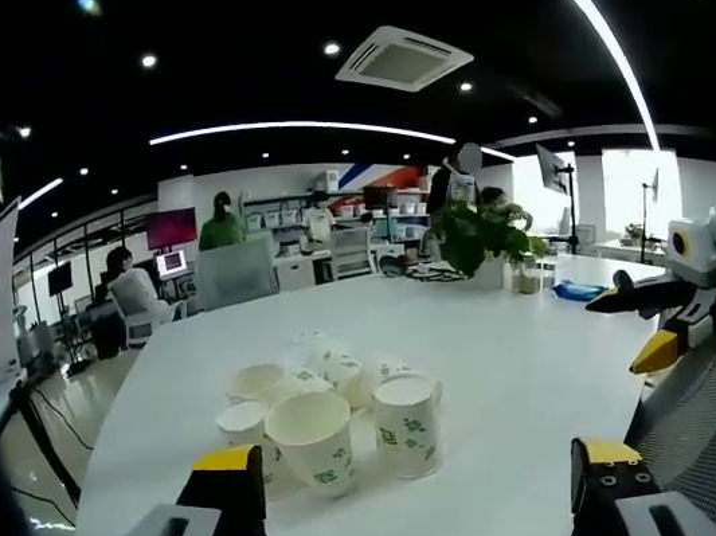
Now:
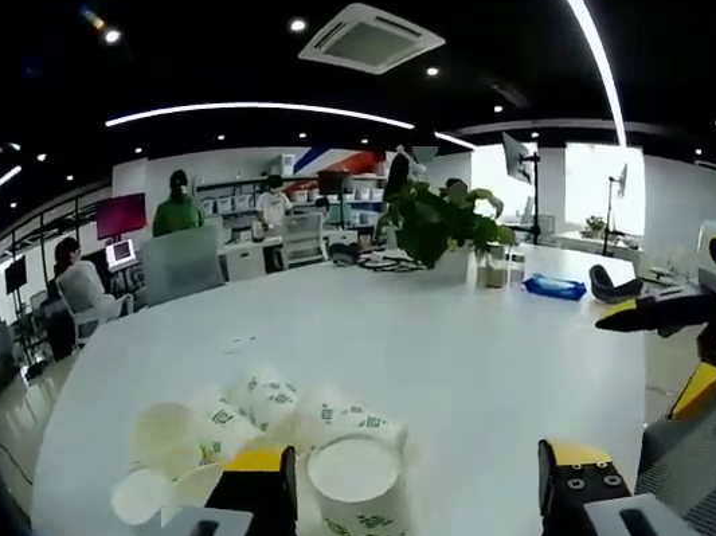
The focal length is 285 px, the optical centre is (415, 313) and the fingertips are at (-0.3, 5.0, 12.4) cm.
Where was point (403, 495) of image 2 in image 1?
[436, 422]
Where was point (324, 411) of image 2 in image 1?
[383, 369]
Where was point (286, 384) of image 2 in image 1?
[353, 356]
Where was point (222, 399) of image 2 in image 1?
[303, 365]
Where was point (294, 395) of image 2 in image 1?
[359, 363]
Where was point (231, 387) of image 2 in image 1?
[309, 358]
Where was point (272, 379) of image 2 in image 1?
[342, 352]
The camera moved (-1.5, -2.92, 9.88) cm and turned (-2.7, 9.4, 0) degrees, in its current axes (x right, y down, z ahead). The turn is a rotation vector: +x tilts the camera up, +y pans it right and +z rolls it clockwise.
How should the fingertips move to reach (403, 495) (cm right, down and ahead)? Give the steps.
Match in image 1: (436, 422)
Lens distortion: too large to triangulate
Depth by eye ≈ 13.8 cm
Right of the camera ≈ -0.7 cm
Down from the camera ≈ 10.3 cm
From the fingertips = (right, down, depth) − fingertips = (-0.7, 10.3, 13.8) − (-0.3, 5.0, 12.4) = (-0.4, 5.3, 1.4) cm
Between the fingers? no
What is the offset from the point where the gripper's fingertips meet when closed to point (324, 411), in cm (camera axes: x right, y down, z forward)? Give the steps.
Match in image 1: (383, 369)
Lens distortion: too large to triangulate
Depth by eye ≈ 20.7 cm
Right of the camera ≈ -7.2 cm
Down from the camera ≈ 7.7 cm
From the fingertips = (right, down, depth) − fingertips = (-7.2, 7.7, 20.7) − (-0.3, 5.0, 12.4) = (-6.9, 2.7, 8.3) cm
Between the fingers? no
